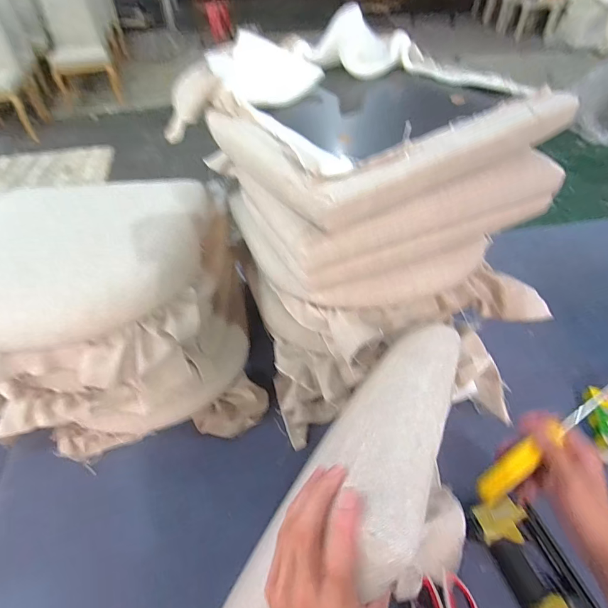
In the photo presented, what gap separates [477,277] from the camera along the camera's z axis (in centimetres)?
70.0

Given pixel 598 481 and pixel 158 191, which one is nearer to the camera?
pixel 598 481

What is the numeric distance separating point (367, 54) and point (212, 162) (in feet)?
1.30

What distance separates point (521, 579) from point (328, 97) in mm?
824

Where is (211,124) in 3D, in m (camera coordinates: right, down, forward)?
(-0.140, -0.271, 0.584)

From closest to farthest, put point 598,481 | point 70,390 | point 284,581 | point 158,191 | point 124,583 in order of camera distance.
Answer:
point 284,581 < point 598,481 < point 124,583 < point 70,390 < point 158,191

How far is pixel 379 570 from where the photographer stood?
0.24 metres

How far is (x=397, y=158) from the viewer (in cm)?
45.1

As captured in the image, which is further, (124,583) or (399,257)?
(124,583)

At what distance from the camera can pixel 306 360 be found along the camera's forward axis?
79.4cm

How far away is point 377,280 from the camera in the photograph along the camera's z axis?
602mm

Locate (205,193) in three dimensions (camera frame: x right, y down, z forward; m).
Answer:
(-0.222, -0.250, 0.875)

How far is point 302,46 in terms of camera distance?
74.2 centimetres

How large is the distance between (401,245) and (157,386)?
47.2 cm

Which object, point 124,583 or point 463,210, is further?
point 124,583

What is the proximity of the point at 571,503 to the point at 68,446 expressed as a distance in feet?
2.77

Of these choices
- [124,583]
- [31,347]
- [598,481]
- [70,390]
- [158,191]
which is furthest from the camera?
[158,191]

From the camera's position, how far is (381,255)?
21.80 inches

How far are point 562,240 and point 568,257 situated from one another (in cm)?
10.3

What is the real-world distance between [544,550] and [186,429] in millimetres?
684

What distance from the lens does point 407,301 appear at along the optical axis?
24.97 inches

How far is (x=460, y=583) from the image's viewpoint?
61.9 cm

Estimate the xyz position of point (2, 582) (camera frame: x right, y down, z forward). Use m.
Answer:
(-0.506, 0.467, 0.651)
